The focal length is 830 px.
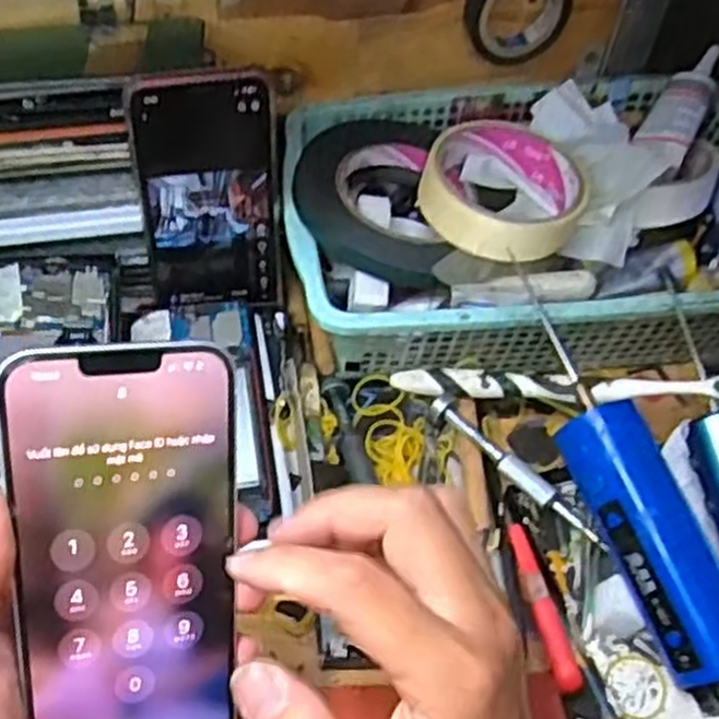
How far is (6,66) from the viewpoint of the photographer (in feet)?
1.536

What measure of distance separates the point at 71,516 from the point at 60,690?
6.3 centimetres

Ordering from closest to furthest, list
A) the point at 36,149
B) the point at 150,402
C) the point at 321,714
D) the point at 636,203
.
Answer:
the point at 321,714 < the point at 150,402 < the point at 36,149 < the point at 636,203

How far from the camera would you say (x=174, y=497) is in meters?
0.269

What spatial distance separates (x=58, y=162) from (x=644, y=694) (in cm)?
40.2

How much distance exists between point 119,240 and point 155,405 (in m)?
0.266

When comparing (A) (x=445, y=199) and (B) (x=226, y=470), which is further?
(A) (x=445, y=199)

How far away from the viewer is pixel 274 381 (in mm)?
465

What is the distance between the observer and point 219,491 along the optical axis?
0.906 feet

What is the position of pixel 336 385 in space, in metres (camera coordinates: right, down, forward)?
(-0.016, 0.017, 0.483)

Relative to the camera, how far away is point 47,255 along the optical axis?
486 millimetres

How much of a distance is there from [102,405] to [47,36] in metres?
0.311

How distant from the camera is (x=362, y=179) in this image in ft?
1.779

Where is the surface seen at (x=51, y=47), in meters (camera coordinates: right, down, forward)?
(-0.174, -0.171, 0.481)

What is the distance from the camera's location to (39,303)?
45.9cm

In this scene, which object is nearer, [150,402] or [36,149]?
[150,402]

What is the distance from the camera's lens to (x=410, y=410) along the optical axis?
0.477 m

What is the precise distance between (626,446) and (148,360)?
0.244 meters

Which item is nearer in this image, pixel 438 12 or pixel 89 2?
pixel 89 2

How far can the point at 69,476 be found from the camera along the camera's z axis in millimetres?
250

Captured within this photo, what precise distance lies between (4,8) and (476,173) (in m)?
0.279

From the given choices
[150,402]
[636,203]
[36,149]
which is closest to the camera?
[150,402]

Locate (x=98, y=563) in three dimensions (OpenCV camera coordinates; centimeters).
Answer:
(-8.7, 6.7, 25.9)
